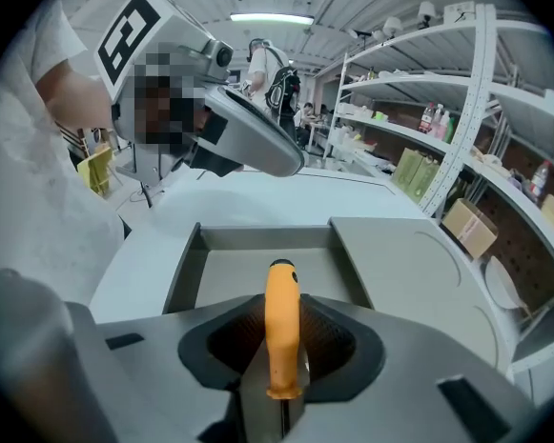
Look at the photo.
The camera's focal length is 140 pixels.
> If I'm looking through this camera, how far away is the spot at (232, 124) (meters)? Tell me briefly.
0.080 m, roughly.
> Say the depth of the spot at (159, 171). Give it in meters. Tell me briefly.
I'd estimate 0.112 m.
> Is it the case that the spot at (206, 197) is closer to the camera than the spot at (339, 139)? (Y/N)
Y
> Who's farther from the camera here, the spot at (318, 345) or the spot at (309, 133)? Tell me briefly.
The spot at (309, 133), it's more distant.
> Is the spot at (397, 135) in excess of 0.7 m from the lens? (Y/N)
Y
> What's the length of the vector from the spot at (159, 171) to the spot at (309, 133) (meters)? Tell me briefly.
Around 3.619 m.
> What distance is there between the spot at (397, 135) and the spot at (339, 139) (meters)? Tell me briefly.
roughly 0.755 m
